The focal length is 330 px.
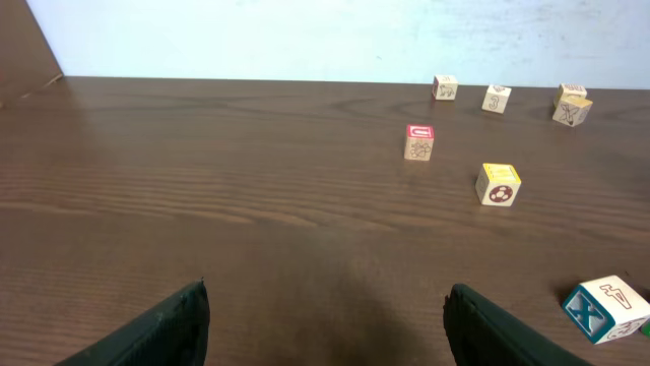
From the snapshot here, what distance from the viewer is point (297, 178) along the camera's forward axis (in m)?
0.36

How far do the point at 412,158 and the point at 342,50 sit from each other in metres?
0.26

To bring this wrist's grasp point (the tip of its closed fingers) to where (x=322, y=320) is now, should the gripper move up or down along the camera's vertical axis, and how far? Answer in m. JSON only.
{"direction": "down", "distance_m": 0.064}

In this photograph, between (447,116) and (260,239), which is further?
(447,116)

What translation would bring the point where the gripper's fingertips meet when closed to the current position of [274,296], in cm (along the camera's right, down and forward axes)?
(-3.9, 5.2, 15.4)

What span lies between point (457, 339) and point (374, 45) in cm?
52.2

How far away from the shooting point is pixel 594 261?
271 mm

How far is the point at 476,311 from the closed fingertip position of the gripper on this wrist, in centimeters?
4.1

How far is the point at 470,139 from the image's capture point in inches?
16.68

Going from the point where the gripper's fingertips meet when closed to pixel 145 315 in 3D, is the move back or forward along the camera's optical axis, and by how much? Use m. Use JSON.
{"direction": "back", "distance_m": 0.025}

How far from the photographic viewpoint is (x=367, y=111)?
0.49 m

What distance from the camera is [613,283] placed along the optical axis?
219mm

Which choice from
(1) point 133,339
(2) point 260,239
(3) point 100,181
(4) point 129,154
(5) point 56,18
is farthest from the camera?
(5) point 56,18

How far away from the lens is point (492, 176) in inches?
12.35

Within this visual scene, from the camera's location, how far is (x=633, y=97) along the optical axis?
52.3cm

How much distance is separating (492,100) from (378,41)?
19.8 centimetres

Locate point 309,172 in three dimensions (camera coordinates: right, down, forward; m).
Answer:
(-0.020, -0.013, 0.371)

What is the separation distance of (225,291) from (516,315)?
0.705 feet

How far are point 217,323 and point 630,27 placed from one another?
682 mm

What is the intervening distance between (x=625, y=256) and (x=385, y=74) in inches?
16.11

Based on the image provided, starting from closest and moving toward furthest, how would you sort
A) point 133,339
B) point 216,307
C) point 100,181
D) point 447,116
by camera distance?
point 133,339, point 216,307, point 100,181, point 447,116

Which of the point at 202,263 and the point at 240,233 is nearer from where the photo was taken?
the point at 202,263

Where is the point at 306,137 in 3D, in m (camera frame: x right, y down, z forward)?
(-0.028, -0.059, 0.429)

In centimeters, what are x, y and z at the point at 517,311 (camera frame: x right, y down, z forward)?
(13.8, 9.3, 23.7)

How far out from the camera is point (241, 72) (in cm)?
58.0

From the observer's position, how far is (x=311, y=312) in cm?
23.9

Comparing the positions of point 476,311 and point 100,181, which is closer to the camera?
point 476,311
